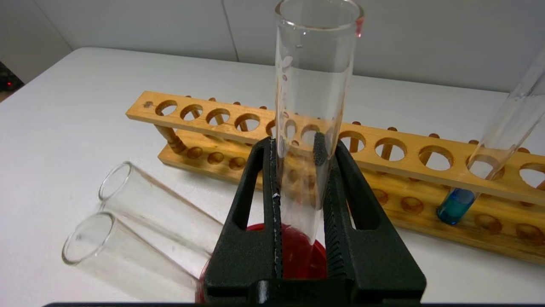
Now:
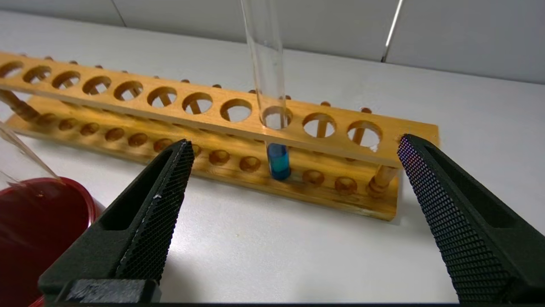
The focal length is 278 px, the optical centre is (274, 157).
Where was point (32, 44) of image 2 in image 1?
[160, 79]
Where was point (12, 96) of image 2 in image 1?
[171, 131]
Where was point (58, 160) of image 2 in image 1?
[208, 192]
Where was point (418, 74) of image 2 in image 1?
out of view
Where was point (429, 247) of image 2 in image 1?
out of view
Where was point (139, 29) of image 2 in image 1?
[252, 62]
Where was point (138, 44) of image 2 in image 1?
[256, 78]
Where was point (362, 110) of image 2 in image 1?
[515, 147]
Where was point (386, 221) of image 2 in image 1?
out of view
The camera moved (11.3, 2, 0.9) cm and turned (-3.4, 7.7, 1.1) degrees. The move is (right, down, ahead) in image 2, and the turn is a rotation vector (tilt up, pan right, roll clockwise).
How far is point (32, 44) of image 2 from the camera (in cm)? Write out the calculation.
Same point in image 1: (160, 79)
Lens distortion: small
With the camera's turn undone = (160, 79) rotated by (3.4, -7.7, -1.1) degrees = (109, 58)
Disparity in x = 109 − 32 = 77 px
Pixels from centre = 109 − 274 = -165 px
Depth = (focal length × move right − pixels from centre × move ahead) / disparity = (278 × 11.3 − (-165) × 0.9) / 77 = (3141.4 − (-148.5)) / 77 = 3289.9 / 77 = 42.7 cm
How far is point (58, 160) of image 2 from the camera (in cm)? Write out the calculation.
Same point in image 1: (208, 192)
Lens distortion: small
With the camera's turn undone = (208, 192) rotated by (3.4, -7.7, -1.1) degrees = (168, 178)
Disparity in x = 168 − 58 = 110 px
Pixels from centre = 168 − 274 = -106 px
Depth = (focal length × move right − pixels from centre × move ahead) / disparity = (278 × 11.3 − (-106) × 0.9) / 110 = (3141.4 − (-95.4)) / 110 = 3236.8 / 110 = 29.4 cm
